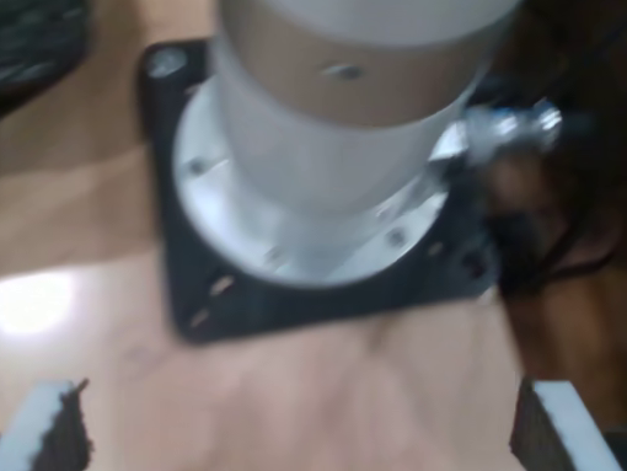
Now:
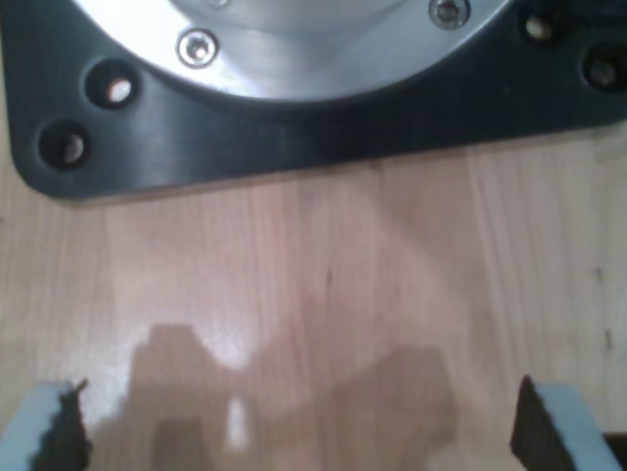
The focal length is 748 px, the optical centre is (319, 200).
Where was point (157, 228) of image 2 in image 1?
[243, 358]
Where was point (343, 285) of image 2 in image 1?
[347, 386]
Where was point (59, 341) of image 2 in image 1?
[189, 426]
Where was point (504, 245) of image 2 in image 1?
[429, 360]
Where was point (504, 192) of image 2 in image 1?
[426, 332]
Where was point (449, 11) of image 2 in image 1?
[394, 240]
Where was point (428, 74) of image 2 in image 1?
[384, 271]
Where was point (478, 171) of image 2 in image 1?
[412, 321]
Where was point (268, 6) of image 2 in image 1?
[309, 238]
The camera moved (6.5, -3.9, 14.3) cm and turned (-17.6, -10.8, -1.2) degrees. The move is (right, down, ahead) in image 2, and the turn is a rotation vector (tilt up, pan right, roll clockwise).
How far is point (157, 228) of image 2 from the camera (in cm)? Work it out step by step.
Match in image 1: (243, 358)
Lens distortion: small
With the camera's turn undone = (243, 358) rotated by (17.6, 10.8, 1.2) degrees = (385, 125)
Parallax in x = 385 - 157 = 228 px
Pixels from centre = 385 - 319 = 66 px
Depth = (focal length * move right - pixels from centre * move ahead) / parallax = (748 * 6.5 - 66 * 14.3) / 228 = (4862 - 943.8) / 228 = 3918.2 / 228 = 17.2 cm
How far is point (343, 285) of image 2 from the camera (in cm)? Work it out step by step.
Match in image 1: (347, 386)
Lens distortion: small
With the camera's turn undone = (347, 386) rotated by (17.6, 10.8, 1.2) degrees = (488, 155)
Parallax in x = 488 - 343 = 145 px
Pixels from centre = 488 - 319 = 169 px
Depth = (focal length * move right - pixels from centre * move ahead) / parallax = (748 * 6.5 - 169 * 14.3) / 145 = (4862 - 2416.7) / 145 = 2445.3 / 145 = 16.9 cm
